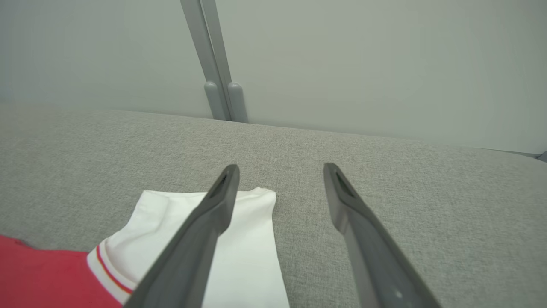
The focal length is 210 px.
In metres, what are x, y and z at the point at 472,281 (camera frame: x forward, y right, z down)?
(0.153, 0.150, 0.097)

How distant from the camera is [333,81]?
0.518m

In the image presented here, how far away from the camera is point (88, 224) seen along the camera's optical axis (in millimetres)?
182

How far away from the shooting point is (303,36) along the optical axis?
451mm

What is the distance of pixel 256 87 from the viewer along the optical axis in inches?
22.36

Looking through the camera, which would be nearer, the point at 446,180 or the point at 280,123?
the point at 446,180

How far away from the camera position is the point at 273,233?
0.174 metres

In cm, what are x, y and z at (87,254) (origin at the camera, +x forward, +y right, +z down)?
(16.1, -14.8, 8.0)

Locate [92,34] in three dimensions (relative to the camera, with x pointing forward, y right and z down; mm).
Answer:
(513, -461, -300)

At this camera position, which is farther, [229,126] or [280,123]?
[280,123]

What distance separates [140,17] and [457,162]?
2.127 ft

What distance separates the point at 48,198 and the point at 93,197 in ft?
0.165

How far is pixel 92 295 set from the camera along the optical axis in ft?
0.458

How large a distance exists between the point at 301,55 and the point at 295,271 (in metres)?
0.452

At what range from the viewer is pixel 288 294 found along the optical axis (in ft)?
0.487

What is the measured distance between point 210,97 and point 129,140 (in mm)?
375

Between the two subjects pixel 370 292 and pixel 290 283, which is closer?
pixel 370 292

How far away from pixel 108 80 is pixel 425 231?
814mm

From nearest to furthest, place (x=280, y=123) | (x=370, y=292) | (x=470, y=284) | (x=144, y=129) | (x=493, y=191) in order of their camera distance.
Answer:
1. (x=370, y=292)
2. (x=470, y=284)
3. (x=493, y=191)
4. (x=144, y=129)
5. (x=280, y=123)

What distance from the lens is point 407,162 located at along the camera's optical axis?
0.769ft

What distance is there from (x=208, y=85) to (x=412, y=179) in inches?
20.82

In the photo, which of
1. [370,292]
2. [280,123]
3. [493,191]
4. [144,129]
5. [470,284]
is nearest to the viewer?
[370,292]

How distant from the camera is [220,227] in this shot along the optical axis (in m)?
0.080
